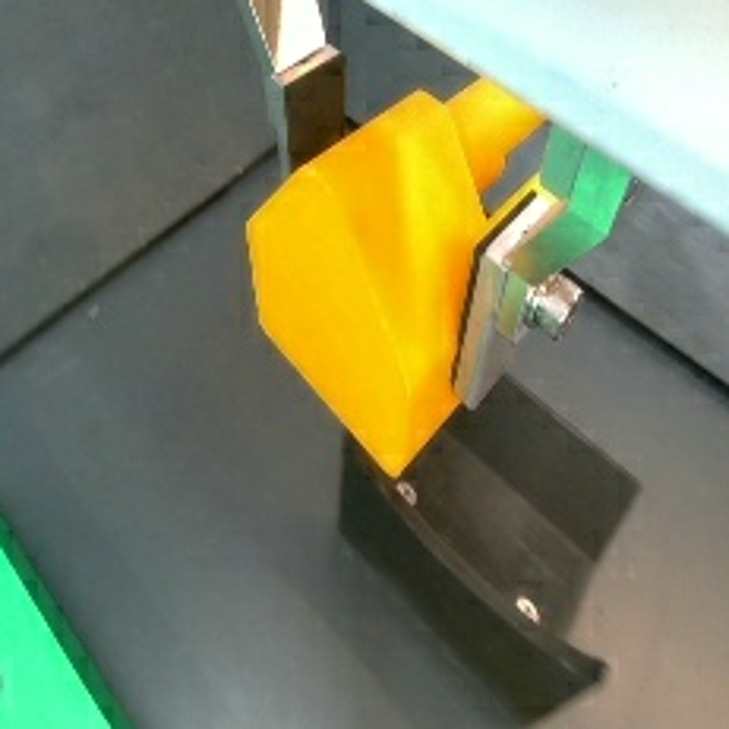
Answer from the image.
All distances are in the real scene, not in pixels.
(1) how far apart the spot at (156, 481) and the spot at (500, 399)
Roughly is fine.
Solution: 8 in
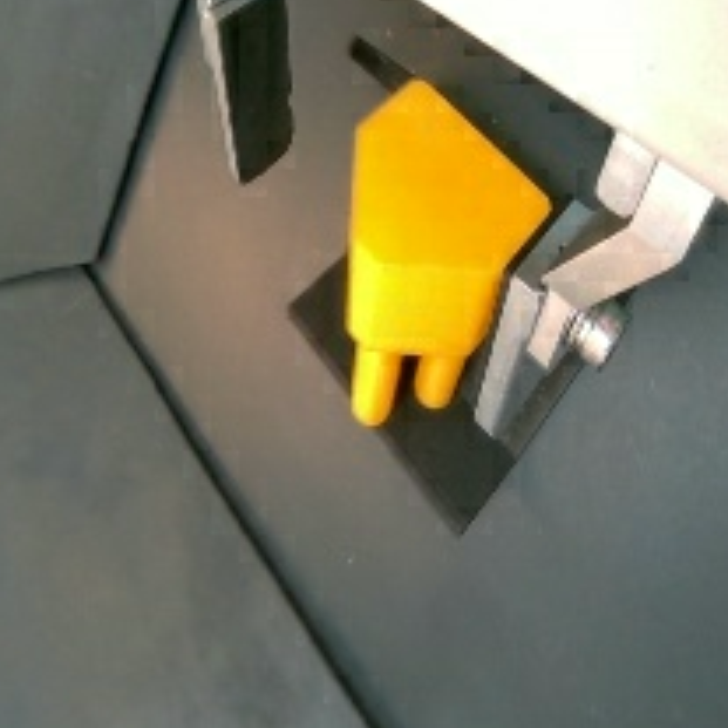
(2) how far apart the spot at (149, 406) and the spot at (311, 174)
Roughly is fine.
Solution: 7 in
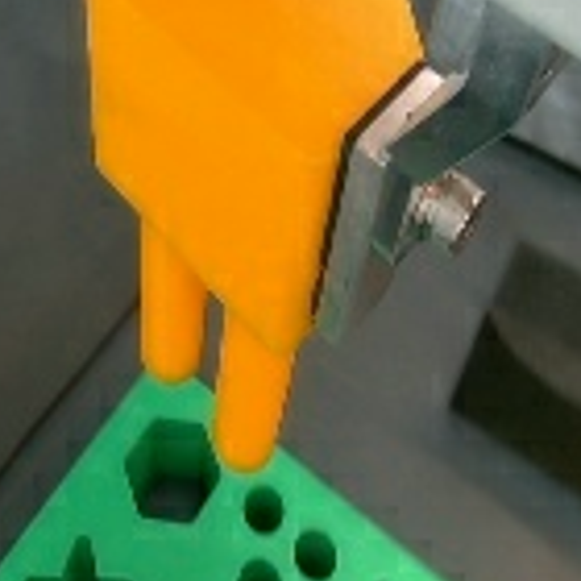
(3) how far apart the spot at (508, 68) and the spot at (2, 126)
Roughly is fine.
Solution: 15 in
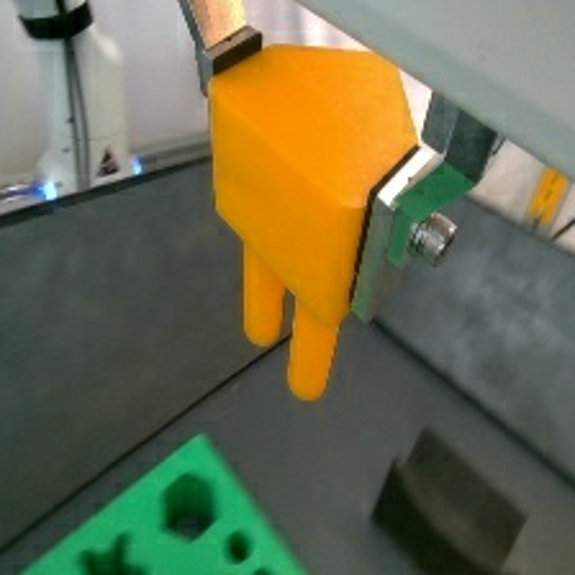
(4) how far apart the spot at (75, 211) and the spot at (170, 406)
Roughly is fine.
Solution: 8 in
